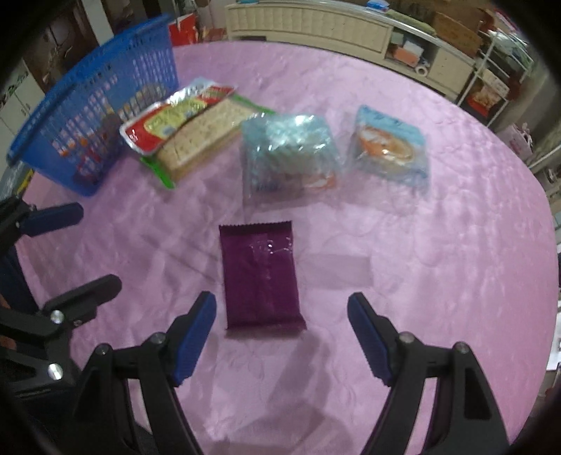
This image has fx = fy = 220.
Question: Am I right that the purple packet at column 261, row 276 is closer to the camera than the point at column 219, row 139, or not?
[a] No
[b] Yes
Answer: [b] Yes

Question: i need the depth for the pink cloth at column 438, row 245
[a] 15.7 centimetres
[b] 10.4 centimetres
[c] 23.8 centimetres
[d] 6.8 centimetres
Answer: [a] 15.7 centimetres

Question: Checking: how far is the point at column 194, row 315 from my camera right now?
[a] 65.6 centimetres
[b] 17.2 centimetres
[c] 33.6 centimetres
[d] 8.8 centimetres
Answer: [d] 8.8 centimetres

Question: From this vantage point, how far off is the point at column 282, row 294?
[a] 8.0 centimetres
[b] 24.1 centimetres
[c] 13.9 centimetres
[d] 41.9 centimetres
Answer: [c] 13.9 centimetres

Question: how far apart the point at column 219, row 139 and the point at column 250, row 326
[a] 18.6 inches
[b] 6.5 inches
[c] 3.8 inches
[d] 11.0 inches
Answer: [b] 6.5 inches

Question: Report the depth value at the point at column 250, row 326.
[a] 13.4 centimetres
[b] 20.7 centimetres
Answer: [a] 13.4 centimetres

